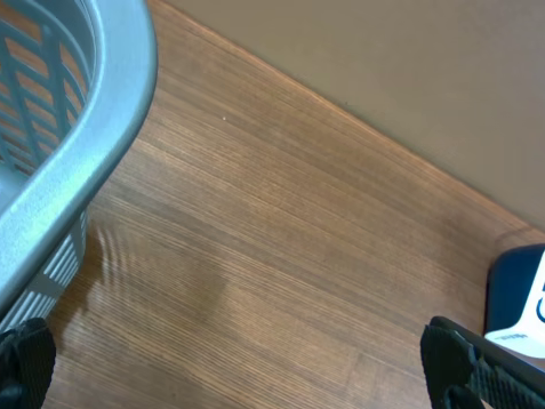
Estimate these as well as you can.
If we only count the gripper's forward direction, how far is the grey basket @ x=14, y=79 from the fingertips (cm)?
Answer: 14.7 cm
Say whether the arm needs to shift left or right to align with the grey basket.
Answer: Left
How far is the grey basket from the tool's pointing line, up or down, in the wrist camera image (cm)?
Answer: Up by 4.5 cm
